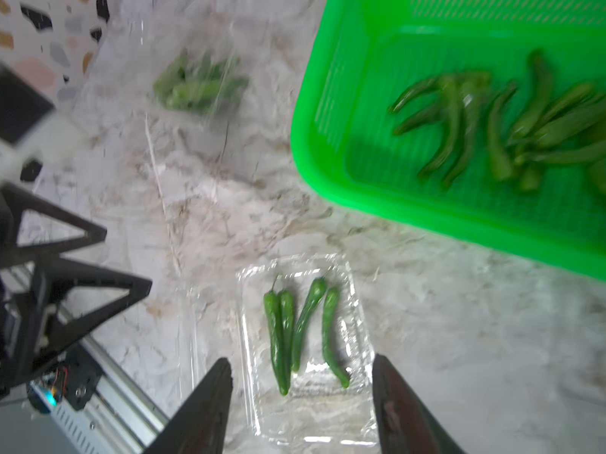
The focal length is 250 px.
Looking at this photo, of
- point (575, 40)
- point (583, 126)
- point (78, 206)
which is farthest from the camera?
point (78, 206)

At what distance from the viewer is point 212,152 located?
1.234 ft

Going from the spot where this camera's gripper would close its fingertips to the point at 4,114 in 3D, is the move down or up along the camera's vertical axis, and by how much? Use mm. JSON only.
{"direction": "up", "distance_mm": 104}

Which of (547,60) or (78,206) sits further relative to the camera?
(78,206)

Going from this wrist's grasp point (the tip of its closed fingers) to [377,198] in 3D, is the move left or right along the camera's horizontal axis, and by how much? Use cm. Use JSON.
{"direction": "right", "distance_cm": 6.2}

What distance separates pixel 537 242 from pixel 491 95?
17.1cm

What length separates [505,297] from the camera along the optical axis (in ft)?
0.858

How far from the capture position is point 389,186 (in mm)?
300

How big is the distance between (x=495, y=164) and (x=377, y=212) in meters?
0.143

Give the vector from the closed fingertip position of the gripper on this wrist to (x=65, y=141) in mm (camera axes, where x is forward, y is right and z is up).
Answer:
(52, -139, 96)

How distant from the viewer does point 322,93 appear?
251 mm

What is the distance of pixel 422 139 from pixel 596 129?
0.145m

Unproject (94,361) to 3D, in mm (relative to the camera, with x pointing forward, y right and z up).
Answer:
(394, -324, -195)

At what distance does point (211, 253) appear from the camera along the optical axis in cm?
35.9

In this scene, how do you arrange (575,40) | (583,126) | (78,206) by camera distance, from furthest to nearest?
(78,206) → (575,40) → (583,126)

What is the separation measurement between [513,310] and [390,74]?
0.279 meters

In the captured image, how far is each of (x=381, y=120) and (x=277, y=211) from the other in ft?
0.549

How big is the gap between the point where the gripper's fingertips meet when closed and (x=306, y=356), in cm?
23.7

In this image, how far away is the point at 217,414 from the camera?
0.081 metres

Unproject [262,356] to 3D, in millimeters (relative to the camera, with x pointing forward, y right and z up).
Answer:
(326, -52, -154)

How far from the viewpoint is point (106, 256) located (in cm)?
41.2

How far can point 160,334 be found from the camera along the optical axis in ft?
1.211

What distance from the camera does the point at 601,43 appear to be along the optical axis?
0.253 m

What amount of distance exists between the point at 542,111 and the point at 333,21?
0.701 ft

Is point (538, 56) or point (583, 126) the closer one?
point (583, 126)

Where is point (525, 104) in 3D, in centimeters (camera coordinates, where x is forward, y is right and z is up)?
(26.7, 23.3, 12.0)

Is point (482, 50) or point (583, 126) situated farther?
point (482, 50)
